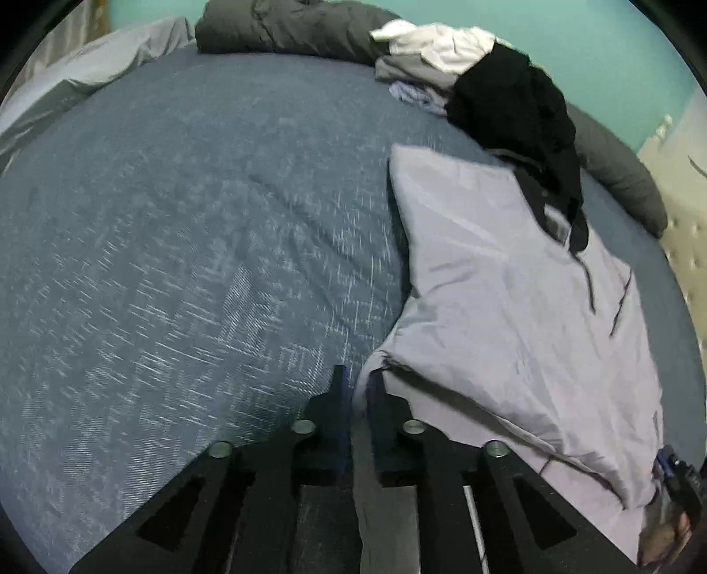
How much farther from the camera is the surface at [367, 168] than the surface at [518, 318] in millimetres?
About 71 mm.
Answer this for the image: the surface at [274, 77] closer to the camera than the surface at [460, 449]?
No.
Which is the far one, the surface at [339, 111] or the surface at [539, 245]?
The surface at [339, 111].
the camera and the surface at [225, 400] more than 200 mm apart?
No.
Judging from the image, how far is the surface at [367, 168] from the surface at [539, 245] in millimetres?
About 199 mm.
